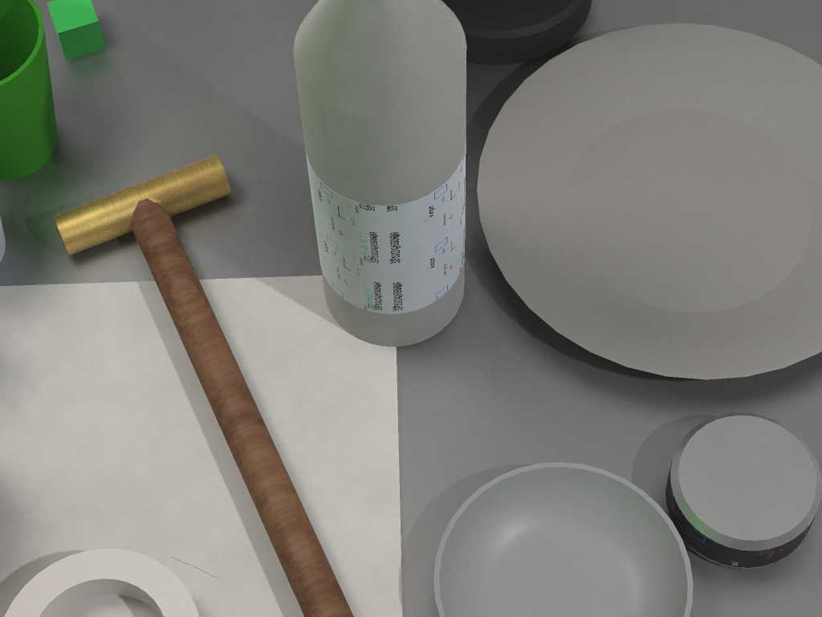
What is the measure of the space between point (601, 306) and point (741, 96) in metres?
0.189

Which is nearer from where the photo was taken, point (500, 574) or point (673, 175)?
point (500, 574)

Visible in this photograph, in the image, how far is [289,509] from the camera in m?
0.956

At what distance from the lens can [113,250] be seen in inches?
42.44

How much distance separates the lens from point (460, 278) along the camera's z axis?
40.24 inches

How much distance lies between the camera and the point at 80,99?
113.9 centimetres

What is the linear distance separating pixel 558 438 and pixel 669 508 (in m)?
0.079

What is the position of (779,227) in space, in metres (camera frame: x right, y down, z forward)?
(0.233, -0.051, 1.070)

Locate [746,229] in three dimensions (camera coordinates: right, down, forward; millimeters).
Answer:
(212, -50, 1070)

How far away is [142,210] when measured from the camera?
1061 millimetres

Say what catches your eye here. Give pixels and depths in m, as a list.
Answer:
- block (76,26): 1.135 m
- hammer (213,361): 1.005 m

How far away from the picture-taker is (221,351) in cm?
101.0

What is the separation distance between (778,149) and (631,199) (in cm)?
10.5

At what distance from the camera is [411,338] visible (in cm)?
103.1

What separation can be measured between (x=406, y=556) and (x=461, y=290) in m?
0.171

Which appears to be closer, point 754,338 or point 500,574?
point 500,574

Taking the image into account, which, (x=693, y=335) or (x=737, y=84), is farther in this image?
(x=737, y=84)

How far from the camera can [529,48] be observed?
1.131m
